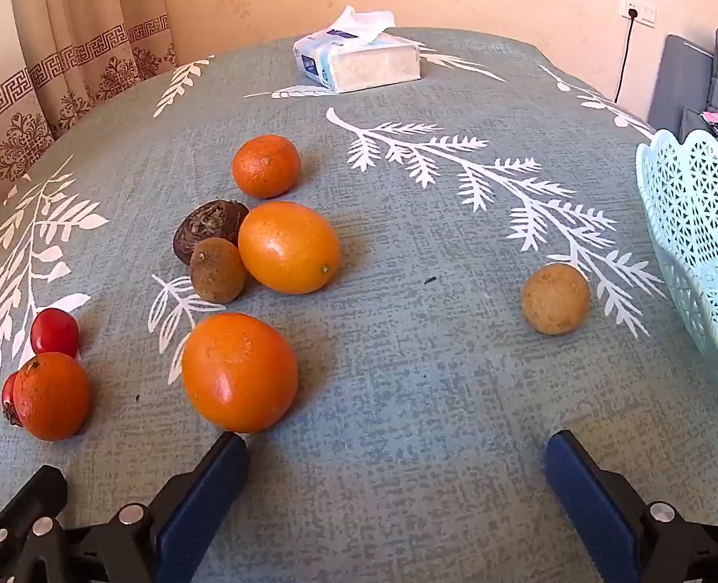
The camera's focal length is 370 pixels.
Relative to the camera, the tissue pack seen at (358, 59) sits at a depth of 11.5 in.
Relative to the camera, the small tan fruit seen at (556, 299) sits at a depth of 4.5 in.
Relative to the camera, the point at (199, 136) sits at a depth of 11.3 in.
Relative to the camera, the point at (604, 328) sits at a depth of 5.0 in.
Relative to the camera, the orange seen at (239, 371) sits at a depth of 3.9 in.
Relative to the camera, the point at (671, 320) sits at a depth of 4.9 in.
